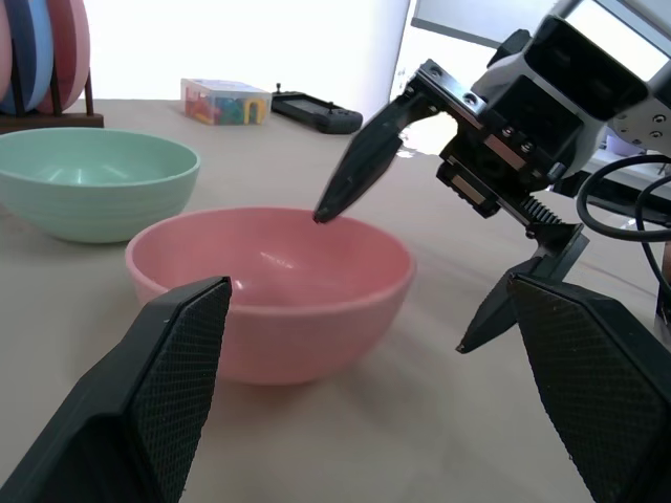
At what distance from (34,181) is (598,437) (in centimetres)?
29.4

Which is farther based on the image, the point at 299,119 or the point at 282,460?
the point at 299,119

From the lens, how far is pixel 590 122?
0.172 m

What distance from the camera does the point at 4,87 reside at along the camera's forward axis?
16.50 inches

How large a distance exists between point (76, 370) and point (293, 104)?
691mm

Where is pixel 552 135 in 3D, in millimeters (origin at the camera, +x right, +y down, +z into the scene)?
(90, -49, 173)

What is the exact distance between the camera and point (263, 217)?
25.4cm

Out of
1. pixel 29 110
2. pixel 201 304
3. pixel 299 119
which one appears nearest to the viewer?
pixel 201 304

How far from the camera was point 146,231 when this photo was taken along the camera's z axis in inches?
7.94

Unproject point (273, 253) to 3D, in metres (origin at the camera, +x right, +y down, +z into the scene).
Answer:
(-0.040, 0.001, 0.259)

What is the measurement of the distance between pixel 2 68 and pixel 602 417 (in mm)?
544

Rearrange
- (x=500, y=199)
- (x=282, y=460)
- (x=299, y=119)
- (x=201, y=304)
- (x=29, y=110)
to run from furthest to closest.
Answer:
(x=299, y=119)
(x=29, y=110)
(x=500, y=199)
(x=282, y=460)
(x=201, y=304)

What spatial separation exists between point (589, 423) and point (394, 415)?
0.134 m

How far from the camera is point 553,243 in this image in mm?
185

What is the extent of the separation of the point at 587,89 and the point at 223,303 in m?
0.161

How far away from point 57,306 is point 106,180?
0.523 feet

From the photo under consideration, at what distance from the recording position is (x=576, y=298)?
0.077 m

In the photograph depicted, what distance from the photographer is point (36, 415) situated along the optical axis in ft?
0.544

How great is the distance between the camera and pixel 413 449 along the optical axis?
0.181 meters

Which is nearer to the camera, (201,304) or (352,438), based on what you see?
(201,304)

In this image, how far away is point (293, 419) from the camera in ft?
0.603

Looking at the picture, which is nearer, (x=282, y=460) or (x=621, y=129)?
(x=282, y=460)

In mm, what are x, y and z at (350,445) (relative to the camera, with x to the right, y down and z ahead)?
(6, 83, 177)
